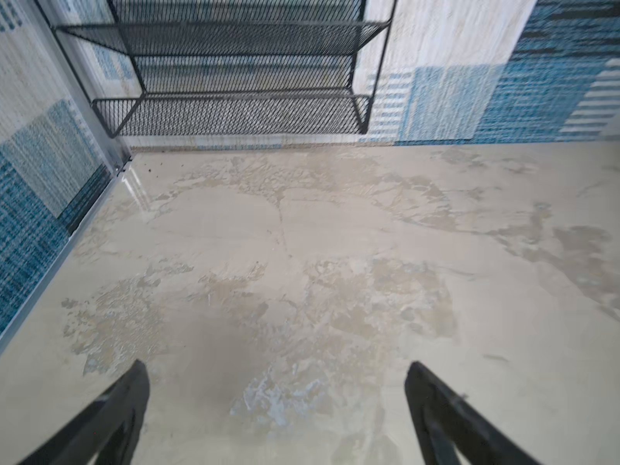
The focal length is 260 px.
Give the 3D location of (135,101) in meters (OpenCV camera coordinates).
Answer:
(-0.258, -0.181, 0.349)

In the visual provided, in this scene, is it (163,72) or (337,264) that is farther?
(163,72)

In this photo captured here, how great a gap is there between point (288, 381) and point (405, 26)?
0.44 m

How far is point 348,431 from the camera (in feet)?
0.66

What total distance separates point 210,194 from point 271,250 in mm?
134

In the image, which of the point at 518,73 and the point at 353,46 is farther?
the point at 518,73

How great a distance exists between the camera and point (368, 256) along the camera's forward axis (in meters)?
0.30

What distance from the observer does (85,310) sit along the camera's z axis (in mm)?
240

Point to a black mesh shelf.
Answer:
[233, 109]

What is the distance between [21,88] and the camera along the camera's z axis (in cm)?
27.8

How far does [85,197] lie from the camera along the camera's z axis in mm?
385

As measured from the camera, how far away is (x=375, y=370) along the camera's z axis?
22.9cm

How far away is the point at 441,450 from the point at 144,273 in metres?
0.29

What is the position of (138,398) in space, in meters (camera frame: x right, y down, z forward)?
(-0.058, 0.052, 0.082)

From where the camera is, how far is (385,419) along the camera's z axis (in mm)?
208

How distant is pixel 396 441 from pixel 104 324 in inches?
10.62

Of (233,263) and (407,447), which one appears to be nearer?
(407,447)

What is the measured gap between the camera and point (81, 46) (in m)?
0.34
